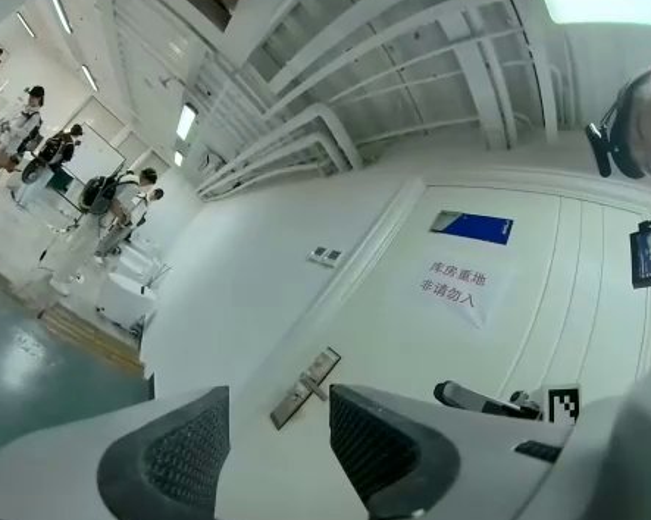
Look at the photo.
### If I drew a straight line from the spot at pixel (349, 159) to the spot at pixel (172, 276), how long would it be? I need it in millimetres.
2888 mm

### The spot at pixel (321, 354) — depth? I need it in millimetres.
741 mm

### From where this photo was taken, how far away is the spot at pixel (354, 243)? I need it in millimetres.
1044 mm

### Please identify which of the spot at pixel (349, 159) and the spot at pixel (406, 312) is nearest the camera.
The spot at pixel (406, 312)

